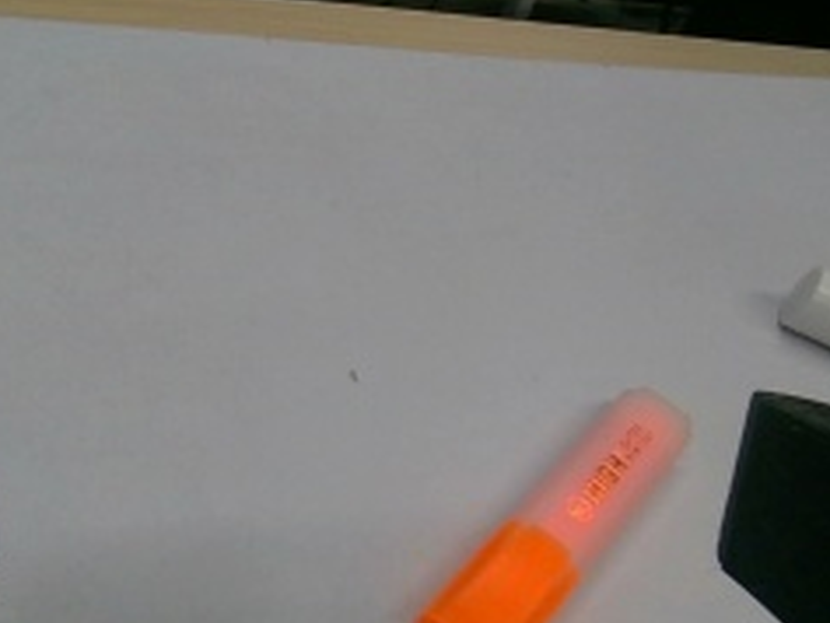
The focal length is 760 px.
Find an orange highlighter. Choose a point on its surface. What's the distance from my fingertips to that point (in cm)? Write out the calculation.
Where the fingertips would meet: pixel (369, 460), depth ≈ 11.4 cm
Orange highlighter: pixel (555, 533), depth ≈ 20.3 cm
Forward = object depth − fingertip depth = 20.3 − 11.4 = 8.9 cm
Right of the fingertips ≈ 5.7 cm
Down from the fingertips ≈ 2.6 cm
Straight-line distance = √(forward² + right² + down²) = √(8.9² + 5.7² + 2.6²) = 10.9 cm
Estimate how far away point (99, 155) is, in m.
0.29
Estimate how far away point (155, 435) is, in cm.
21.4
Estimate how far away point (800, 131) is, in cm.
42.6
